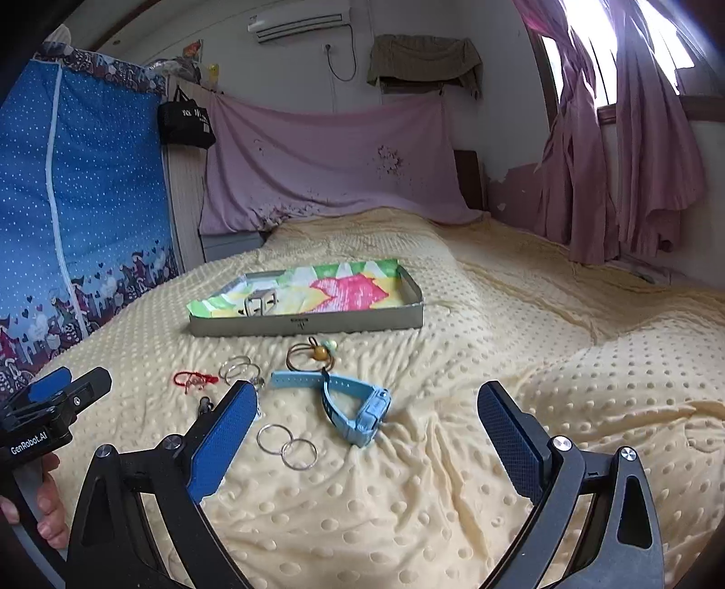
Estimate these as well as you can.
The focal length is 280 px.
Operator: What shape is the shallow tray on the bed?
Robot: Rectangular
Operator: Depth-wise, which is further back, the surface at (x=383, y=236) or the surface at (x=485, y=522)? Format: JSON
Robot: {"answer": "surface at (x=383, y=236)"}
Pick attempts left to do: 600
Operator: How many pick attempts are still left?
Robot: There are 600 pick attempts left.
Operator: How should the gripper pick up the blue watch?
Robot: Gently, by its strap
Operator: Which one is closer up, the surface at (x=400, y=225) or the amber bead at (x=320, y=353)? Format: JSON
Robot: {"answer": "amber bead at (x=320, y=353)"}
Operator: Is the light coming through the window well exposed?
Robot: No, the window is so bright that it looks washed out.
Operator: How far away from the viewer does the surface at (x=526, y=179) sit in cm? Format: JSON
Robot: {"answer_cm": 119.8}
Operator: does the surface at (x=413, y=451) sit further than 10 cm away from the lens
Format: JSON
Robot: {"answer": true}
